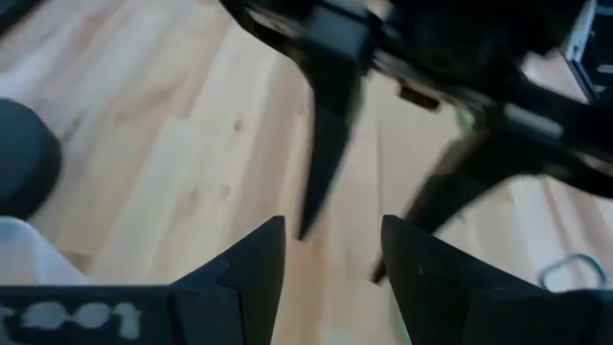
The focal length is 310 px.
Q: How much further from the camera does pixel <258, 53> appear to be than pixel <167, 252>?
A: approximately 145mm
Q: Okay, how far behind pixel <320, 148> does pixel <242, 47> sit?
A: approximately 267mm
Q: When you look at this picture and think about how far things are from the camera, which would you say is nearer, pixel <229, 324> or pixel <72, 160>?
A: pixel <229, 324>
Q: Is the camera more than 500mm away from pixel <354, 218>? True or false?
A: false
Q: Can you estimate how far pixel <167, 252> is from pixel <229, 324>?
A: approximately 217mm
